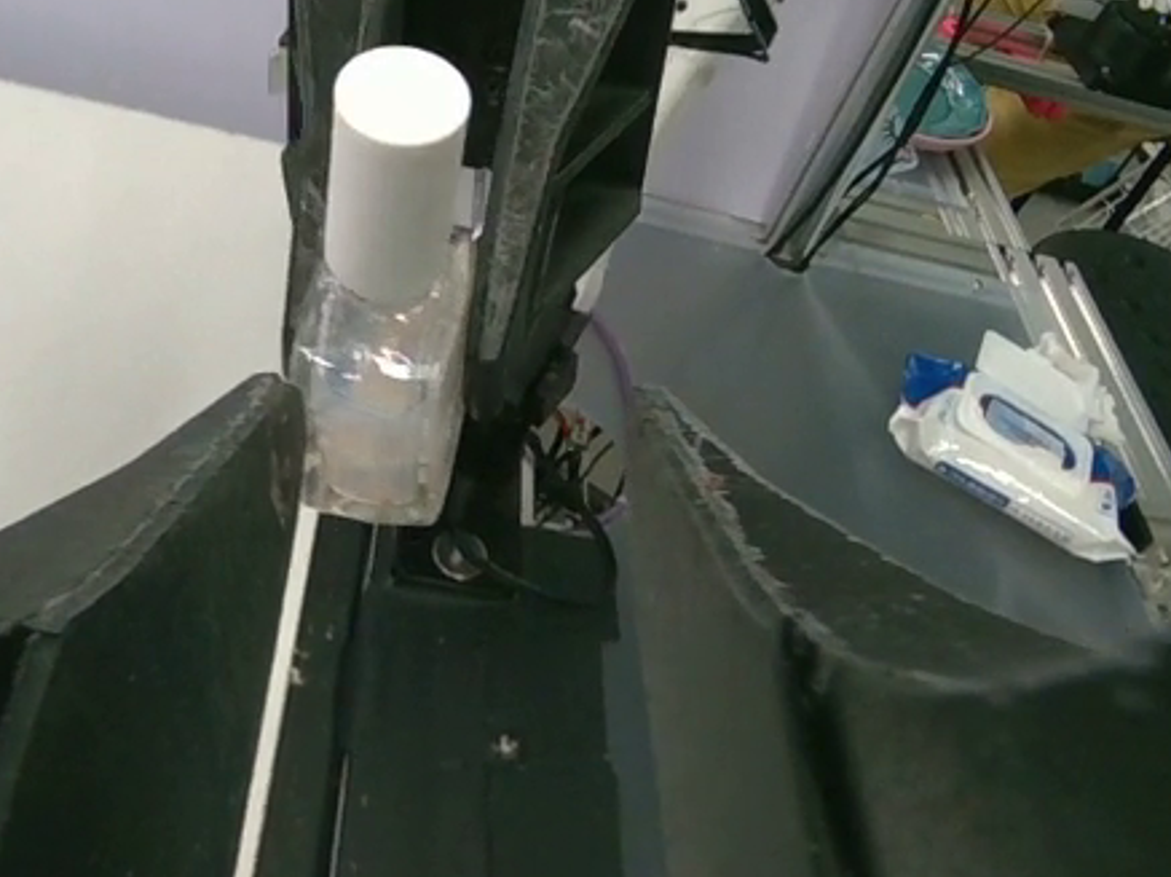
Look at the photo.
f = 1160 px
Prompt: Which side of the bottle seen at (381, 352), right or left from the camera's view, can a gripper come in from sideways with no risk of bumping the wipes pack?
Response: left

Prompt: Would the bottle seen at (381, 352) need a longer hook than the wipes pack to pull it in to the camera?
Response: no

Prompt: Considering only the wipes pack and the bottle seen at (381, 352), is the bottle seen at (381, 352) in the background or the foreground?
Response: the foreground

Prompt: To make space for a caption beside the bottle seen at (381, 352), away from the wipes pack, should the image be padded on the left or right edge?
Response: left

